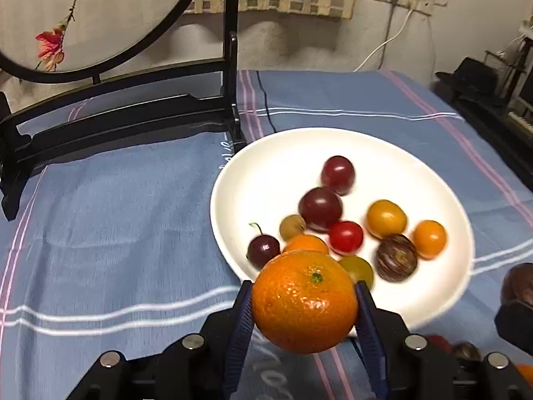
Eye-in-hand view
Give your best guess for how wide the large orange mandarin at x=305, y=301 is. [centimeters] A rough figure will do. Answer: That'd be about 4 centimeters.
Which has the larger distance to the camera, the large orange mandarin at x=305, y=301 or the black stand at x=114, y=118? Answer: Farther: the black stand
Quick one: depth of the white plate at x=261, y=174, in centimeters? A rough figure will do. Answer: Looks like 30 centimeters.
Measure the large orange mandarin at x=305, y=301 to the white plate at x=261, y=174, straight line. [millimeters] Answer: About 219 millimeters, straight-line.
